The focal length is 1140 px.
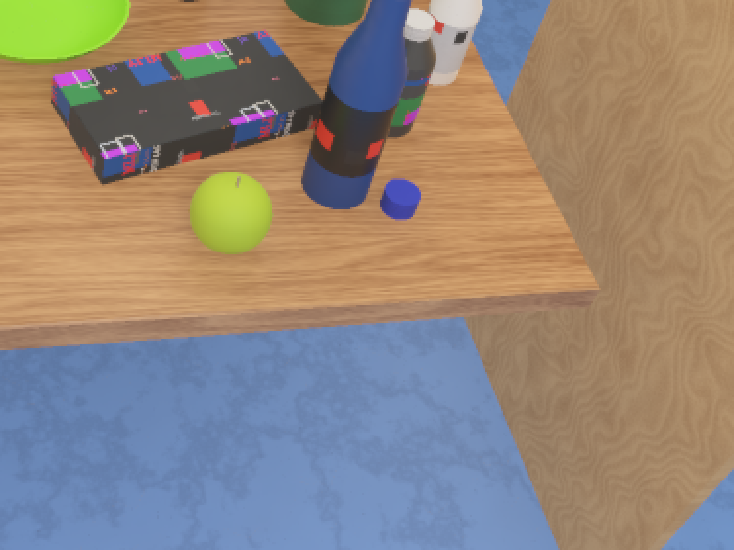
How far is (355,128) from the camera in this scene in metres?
0.92

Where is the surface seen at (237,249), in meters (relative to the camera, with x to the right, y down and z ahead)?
(-0.103, -0.020, 0.905)

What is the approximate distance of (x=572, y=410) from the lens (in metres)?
1.66

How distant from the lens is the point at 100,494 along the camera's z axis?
5.218 feet

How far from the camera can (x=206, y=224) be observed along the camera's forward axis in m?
0.89

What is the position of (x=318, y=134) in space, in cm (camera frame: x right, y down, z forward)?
(-4.2, -11.8, 95.4)

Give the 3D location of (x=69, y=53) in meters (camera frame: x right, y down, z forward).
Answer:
(-0.275, -0.204, 1.031)

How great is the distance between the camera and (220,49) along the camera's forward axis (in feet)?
3.44

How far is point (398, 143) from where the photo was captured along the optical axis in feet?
3.51

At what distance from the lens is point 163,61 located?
3.339 feet

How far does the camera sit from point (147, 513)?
1590 millimetres

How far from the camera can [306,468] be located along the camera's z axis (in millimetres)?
1701
